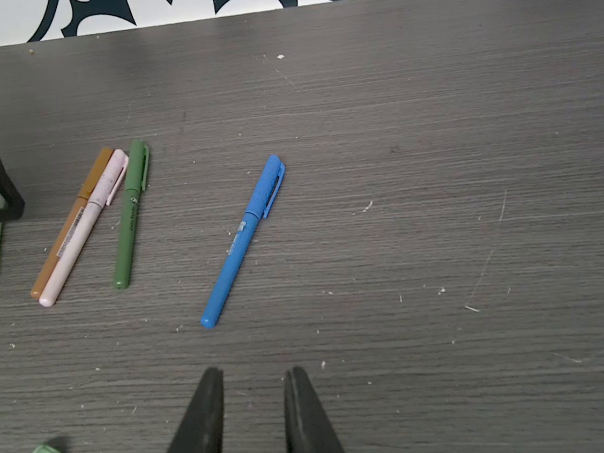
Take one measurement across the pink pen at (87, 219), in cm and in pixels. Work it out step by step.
Actual size ≈ 13.5 cm
Endpoints: (41, 304), (125, 153)
Size in the image = √((125 - 41)² + (304 - 153)²) = 173 px
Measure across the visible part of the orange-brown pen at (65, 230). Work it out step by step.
Actual size ≈ 13.4 cm
Endpoints: (32, 297), (108, 148)
Size in the image = √((108 - 32)² + (297 - 148)²) = 167 px
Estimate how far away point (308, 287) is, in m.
0.243
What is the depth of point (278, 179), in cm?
29.7
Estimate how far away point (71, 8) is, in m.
0.537
